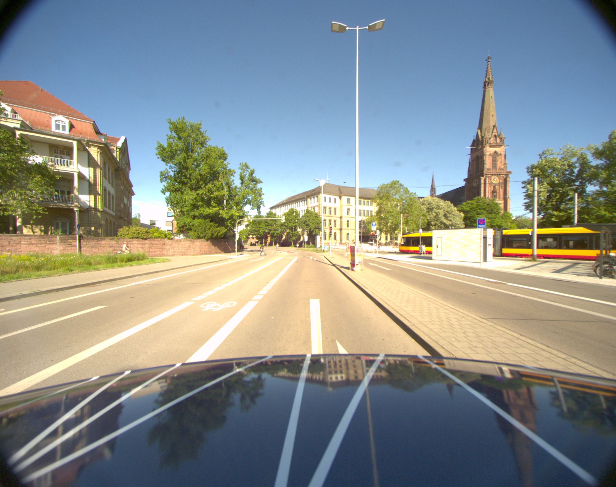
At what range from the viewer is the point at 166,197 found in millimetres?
34112

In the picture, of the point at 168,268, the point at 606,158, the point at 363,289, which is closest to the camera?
the point at 363,289

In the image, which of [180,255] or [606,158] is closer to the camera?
[180,255]

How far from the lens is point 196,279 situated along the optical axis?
11008 mm

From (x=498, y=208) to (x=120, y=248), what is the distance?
104036mm

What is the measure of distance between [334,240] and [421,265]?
63.1 meters

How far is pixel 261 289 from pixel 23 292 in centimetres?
867

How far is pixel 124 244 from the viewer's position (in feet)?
74.3

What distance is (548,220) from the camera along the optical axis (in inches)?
1624

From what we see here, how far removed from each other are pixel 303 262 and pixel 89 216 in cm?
3147

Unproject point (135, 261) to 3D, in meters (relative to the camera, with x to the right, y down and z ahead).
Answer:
(-13.79, 1.27, 17.14)

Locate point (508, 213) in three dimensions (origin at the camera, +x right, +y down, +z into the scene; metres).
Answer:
(72.75, -11.81, 79.02)

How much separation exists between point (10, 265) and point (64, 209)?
1012 inches

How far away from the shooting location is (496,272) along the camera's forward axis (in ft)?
40.3

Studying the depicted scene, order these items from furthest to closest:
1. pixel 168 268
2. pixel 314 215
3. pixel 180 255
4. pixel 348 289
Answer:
pixel 314 215, pixel 180 255, pixel 168 268, pixel 348 289

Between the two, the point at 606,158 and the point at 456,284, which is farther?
the point at 606,158

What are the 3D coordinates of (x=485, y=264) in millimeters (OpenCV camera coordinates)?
(13914, 1459, 17117)

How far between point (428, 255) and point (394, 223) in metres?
38.3

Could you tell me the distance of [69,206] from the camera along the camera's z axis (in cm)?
2627

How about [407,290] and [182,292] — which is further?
[182,292]

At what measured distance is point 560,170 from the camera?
41.0 meters

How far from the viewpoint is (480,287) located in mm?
8399

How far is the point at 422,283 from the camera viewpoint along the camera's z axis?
884cm
